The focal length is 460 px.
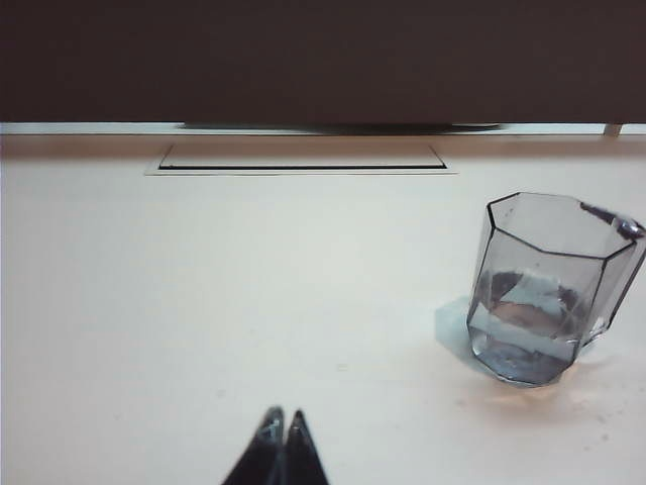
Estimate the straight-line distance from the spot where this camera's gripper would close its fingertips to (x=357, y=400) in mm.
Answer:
197

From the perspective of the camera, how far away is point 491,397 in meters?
0.287

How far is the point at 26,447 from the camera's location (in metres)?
0.248

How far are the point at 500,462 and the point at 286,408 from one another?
12.3 cm

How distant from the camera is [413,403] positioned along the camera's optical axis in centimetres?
28.1

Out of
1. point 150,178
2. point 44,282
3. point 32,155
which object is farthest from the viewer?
point 32,155

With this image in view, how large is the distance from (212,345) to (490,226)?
199mm

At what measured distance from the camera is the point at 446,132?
29.15 inches

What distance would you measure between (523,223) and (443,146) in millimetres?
406

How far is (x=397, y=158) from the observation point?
0.639 meters

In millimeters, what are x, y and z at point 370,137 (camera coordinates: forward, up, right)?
(710, 164, 61)

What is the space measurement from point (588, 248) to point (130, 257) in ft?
1.185

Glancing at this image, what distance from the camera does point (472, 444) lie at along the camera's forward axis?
25.9 cm

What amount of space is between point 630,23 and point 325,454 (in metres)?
0.716

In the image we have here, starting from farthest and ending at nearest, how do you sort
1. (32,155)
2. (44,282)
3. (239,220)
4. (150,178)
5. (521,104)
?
(521,104) > (32,155) > (150,178) > (239,220) > (44,282)

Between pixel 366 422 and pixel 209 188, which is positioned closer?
pixel 366 422

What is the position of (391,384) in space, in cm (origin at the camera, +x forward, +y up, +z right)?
(29.3, -9.0, 3.8)

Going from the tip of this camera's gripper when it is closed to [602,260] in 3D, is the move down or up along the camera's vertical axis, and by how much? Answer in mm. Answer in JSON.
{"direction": "up", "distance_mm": 30}

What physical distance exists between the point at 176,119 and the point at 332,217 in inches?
13.01

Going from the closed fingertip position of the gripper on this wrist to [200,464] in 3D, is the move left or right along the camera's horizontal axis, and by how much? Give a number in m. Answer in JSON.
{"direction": "left", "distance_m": 0.060}

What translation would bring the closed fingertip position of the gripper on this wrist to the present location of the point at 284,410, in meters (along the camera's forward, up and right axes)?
(0.179, -0.061, -0.019)

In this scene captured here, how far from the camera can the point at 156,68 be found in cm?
62.5

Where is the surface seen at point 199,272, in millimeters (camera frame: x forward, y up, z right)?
(392, -24, -113)

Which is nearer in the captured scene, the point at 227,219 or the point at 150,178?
the point at 227,219

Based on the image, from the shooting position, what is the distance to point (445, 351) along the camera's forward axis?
1.051ft

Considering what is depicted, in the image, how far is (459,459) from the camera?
250 mm

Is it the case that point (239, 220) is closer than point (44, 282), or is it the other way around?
point (44, 282)
